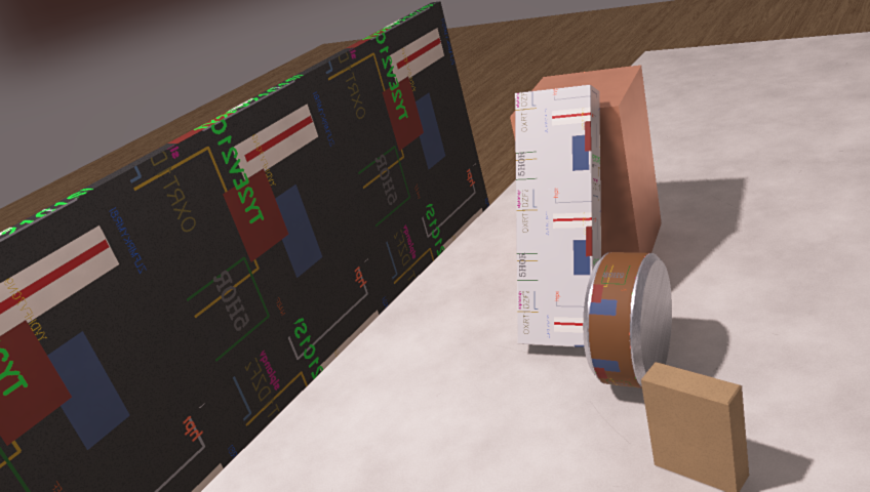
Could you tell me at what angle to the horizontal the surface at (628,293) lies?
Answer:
Approx. 33°
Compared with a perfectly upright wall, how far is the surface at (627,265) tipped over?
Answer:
Approx. 86°
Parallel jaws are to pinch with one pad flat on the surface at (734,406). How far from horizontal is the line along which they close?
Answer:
Approx. 1°
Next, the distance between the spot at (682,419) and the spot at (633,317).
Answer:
Approx. 7 centimetres
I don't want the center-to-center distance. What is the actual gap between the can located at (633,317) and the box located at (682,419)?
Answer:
Approx. 3 centimetres
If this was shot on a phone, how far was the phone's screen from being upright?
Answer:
Approx. 26°
